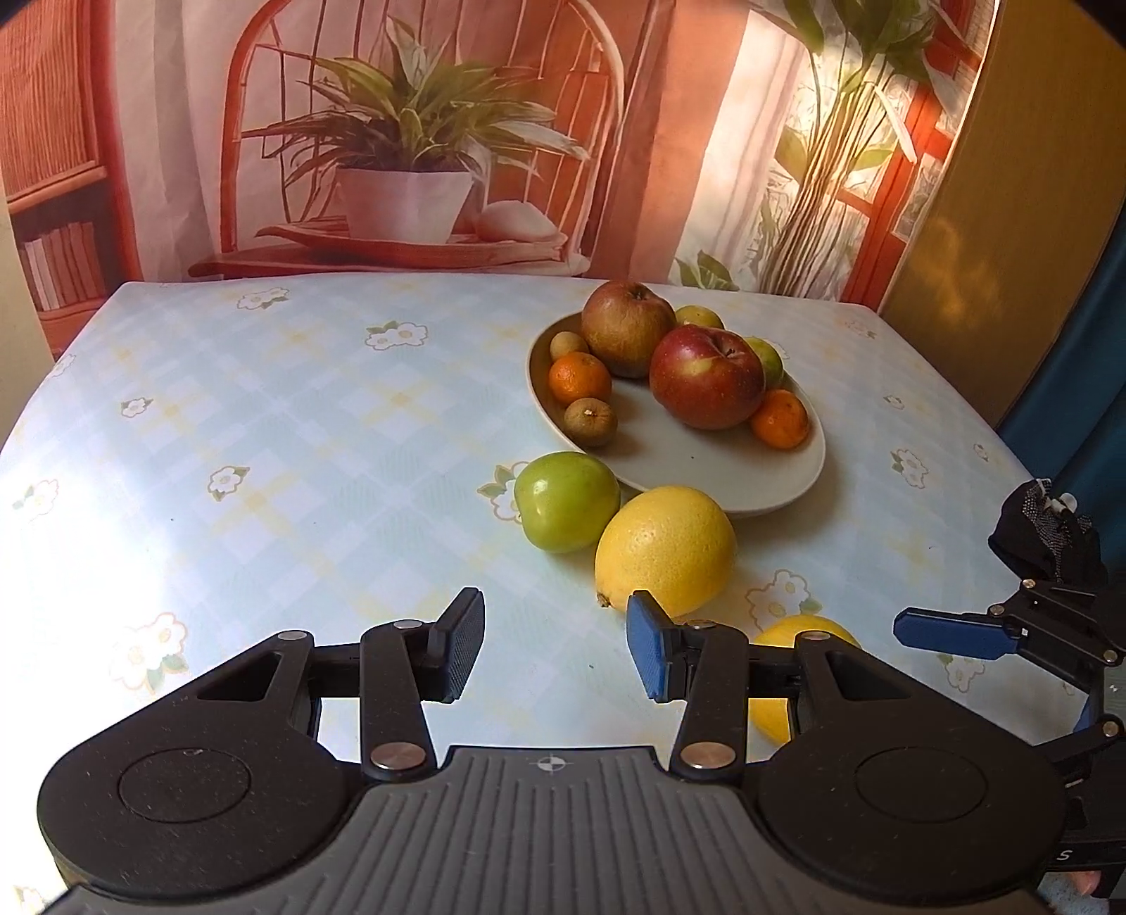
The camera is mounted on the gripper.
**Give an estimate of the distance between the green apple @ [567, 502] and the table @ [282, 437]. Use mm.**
169 mm

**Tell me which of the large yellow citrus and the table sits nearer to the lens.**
the large yellow citrus

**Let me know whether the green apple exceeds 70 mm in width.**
no

